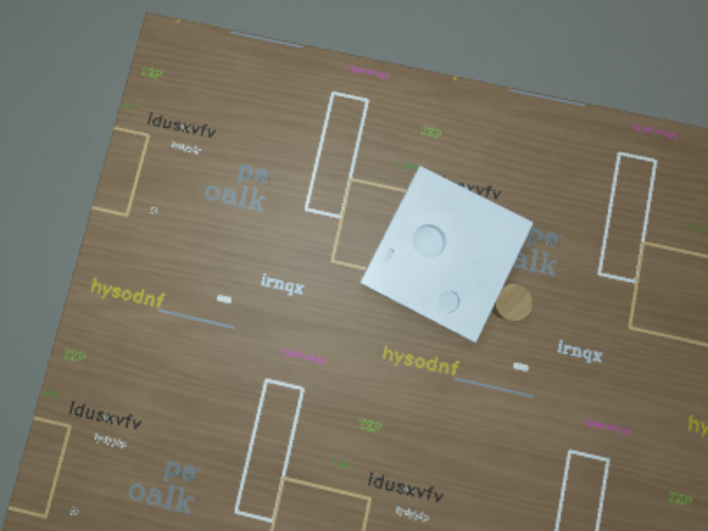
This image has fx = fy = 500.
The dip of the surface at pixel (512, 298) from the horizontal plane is 0°.
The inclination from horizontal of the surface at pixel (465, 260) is 0°.
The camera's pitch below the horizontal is 87°.
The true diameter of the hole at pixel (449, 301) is 2.3 cm.
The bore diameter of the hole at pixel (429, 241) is 3.5 cm.
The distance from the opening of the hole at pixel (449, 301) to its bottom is 1.0 cm.
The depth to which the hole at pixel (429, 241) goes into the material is 1.8 cm.
